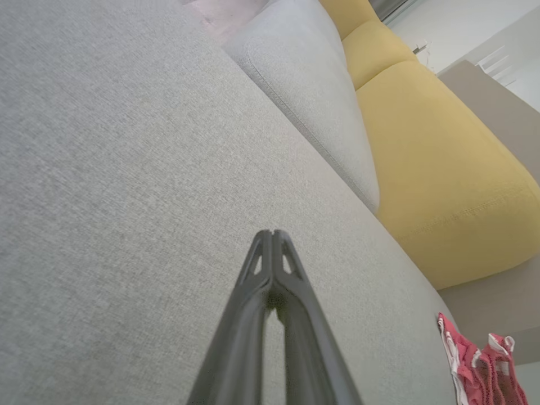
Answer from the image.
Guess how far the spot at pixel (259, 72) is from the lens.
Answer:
55.8 cm
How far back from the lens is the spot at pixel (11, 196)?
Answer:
12.3 cm
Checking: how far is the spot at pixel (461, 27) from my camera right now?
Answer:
181.0 cm
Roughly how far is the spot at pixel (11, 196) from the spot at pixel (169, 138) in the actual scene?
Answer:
10.6 cm
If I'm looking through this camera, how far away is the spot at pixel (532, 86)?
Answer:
143.9 cm
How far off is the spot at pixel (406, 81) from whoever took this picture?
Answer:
123.5 cm
